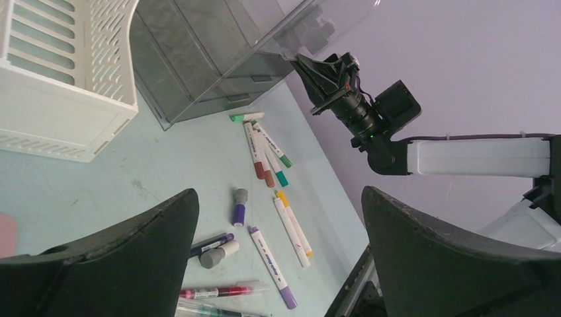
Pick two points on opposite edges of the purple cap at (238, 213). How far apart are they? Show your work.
Physical span ≈ 3.2 cm
Edge pixels: (238, 227), (239, 204)
Span in the image = √((239 - 238)² + (227 - 204)²) = 23 px
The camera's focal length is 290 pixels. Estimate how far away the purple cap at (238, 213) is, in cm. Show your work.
Distance from the camera = focal length · physical span / span in the image = 290 · 3.2 / 23 = 40.3 cm
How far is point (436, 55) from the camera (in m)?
0.724
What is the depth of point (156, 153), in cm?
33.8
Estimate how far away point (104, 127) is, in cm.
23.4
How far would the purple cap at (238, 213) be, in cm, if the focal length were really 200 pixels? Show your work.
Distance from the camera = focal length · physical span / span in the image = 200 · 3.2 / 23 = 27.8 cm
